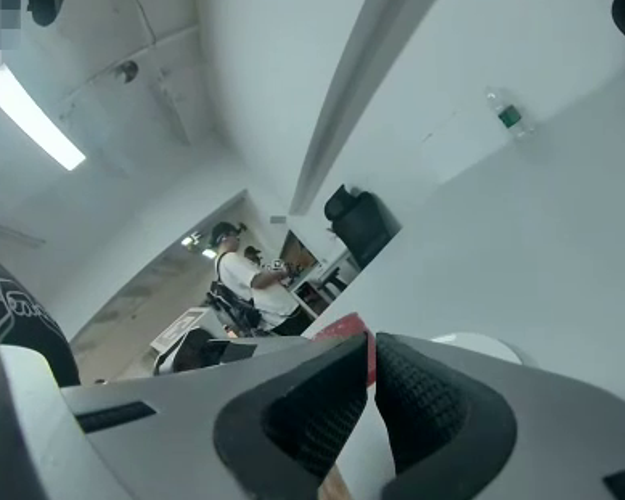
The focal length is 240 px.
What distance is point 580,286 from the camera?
136 mm

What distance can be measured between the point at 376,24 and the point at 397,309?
1025mm

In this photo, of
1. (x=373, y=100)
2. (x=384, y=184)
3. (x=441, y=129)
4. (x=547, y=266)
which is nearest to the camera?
(x=547, y=266)

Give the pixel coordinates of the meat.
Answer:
(344, 330)

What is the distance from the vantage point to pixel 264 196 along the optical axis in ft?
10.288

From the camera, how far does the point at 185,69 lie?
1919 mm

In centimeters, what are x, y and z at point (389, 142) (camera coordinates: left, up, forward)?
(-38.3, 55.9, 113.6)

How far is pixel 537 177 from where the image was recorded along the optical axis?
0.326 meters

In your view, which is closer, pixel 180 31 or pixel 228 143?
pixel 180 31

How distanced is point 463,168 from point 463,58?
465 mm

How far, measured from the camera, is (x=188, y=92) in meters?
2.211

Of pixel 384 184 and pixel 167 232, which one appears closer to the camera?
pixel 384 184

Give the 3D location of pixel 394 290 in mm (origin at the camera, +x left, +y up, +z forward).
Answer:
(-179, -93, 524)

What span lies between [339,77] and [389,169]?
573mm

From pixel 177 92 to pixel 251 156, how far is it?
1.025m

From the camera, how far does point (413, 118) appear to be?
2.992ft

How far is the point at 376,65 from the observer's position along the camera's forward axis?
33.82 inches

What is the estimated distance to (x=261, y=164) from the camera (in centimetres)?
255.6
